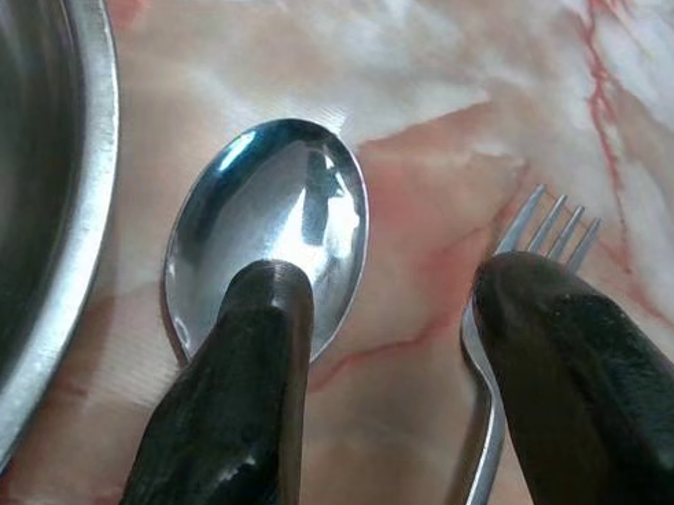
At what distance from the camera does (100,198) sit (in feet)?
0.278

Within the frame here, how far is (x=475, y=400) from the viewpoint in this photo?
13.6cm

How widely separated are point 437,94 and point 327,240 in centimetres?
6.6

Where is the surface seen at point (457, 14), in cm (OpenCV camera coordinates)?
(4.1, -8.0, 18.7)

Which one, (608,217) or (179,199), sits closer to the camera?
(179,199)

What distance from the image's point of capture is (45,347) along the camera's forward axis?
7.4 centimetres

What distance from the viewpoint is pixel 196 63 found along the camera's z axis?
0.458 ft

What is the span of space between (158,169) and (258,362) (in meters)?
0.072

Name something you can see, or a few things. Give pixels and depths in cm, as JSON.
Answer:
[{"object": "spoon", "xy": [282, 220], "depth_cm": 13.1}]

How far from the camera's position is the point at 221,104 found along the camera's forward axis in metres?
0.138

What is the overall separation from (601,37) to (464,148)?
0.096 metres

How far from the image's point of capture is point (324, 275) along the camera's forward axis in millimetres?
133

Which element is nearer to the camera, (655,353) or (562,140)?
(655,353)

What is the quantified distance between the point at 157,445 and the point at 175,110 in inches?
3.66

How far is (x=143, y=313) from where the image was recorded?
11.2cm

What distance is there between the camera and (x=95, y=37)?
0.308 ft

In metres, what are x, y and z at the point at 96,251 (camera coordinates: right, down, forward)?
(-0.037, 0.000, 0.082)

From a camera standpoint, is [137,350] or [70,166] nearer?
[70,166]
